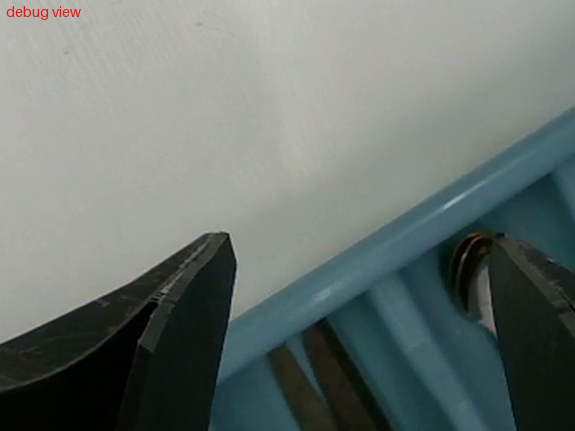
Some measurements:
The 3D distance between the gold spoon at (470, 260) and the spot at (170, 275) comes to 11 inches.
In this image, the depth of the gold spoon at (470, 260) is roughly 14 inches.
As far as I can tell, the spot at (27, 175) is 14 inches from the camera.
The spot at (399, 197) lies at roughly 15 inches from the camera.
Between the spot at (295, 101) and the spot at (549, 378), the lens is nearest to the spot at (549, 378).
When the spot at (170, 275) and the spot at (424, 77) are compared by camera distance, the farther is the spot at (424, 77).
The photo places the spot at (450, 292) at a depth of 15 inches.
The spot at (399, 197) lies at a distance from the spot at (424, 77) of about 3 inches.
